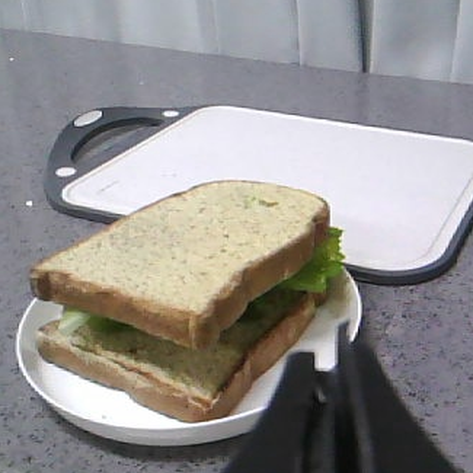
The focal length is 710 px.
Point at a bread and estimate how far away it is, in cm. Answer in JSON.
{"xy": [175, 271], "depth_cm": 34.6}
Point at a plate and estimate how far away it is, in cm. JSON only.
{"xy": [105, 412], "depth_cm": 34.9}
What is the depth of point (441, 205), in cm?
53.0
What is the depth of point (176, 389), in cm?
33.5
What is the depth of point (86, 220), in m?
0.53
